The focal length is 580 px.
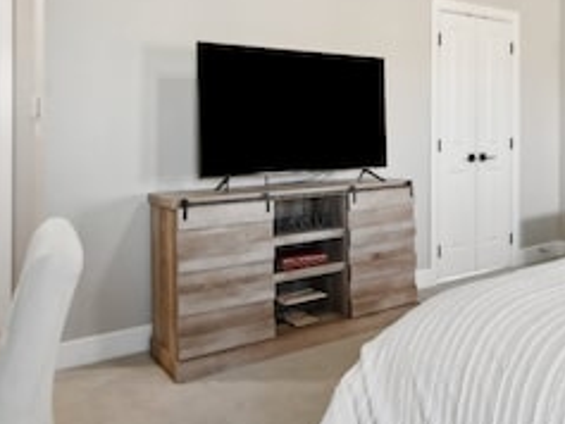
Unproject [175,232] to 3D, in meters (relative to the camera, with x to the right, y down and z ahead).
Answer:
(-0.46, 0.07, 2.84)

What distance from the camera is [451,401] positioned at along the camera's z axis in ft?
3.58

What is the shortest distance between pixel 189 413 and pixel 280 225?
3.82 ft

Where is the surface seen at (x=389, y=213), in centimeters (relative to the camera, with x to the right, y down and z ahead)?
(66, -1, 338)

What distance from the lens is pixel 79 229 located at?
121 inches

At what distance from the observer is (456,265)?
432 centimetres

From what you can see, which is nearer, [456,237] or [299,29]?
[299,29]

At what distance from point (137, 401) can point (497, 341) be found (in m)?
2.02

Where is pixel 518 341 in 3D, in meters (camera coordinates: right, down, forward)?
(0.45, 0.24, 1.06)

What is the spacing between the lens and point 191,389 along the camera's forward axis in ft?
9.29

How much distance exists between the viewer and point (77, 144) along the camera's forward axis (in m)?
3.05

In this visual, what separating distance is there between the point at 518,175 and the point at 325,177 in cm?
197

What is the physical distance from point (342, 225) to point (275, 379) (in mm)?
914

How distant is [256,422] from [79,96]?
1768 mm

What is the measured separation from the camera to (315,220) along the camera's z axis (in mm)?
3459

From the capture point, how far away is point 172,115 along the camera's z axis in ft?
10.6

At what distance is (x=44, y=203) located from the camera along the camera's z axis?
3053 millimetres

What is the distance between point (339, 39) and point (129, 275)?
1867mm

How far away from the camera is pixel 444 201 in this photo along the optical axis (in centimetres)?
420
